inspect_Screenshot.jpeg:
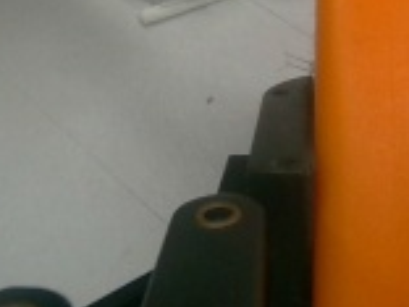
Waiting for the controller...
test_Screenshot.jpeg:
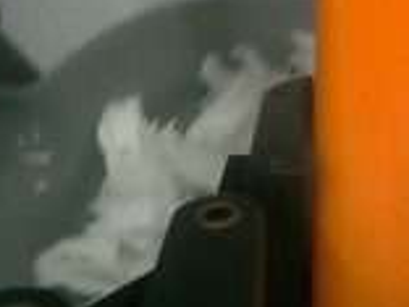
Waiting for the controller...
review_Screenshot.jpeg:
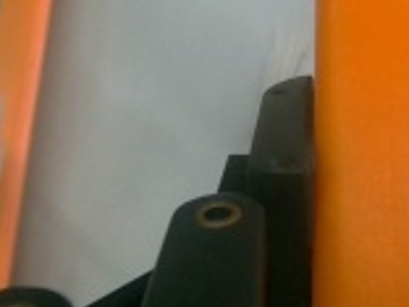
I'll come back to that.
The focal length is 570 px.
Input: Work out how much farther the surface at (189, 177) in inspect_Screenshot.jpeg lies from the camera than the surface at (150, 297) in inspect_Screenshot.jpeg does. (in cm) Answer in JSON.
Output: {"answer_cm": 14.8}
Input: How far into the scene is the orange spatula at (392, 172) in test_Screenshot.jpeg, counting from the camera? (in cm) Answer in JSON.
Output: {"answer_cm": 8.0}
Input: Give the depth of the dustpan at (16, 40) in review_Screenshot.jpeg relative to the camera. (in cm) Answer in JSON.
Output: {"answer_cm": 21.6}
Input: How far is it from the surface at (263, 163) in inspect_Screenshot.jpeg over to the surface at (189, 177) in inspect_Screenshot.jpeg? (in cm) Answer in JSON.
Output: {"answer_cm": 13.1}
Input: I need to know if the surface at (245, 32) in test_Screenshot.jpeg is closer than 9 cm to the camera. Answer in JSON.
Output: {"answer": false}
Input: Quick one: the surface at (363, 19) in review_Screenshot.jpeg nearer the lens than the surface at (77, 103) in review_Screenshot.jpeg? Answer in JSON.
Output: {"answer": true}
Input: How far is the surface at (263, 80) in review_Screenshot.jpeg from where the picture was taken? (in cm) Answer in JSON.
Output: {"answer_cm": 20.2}
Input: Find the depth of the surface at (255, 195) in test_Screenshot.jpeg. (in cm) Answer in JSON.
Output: {"answer_cm": 7.8}
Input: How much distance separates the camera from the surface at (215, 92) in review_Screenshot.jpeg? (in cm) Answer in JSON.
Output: {"answer_cm": 20.4}
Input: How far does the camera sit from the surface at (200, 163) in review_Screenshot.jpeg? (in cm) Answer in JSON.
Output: {"answer_cm": 19.3}
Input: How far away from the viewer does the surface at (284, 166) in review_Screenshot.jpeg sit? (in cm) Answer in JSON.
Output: {"answer_cm": 7.8}
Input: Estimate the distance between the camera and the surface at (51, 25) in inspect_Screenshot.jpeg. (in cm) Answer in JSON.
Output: {"answer_cm": 25.6}
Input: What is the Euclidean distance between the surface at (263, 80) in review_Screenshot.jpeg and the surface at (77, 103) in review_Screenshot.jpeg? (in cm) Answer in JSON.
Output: {"answer_cm": 6.7}
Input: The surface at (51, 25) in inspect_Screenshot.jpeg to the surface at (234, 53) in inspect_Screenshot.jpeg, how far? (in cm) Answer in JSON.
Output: {"answer_cm": 8.2}
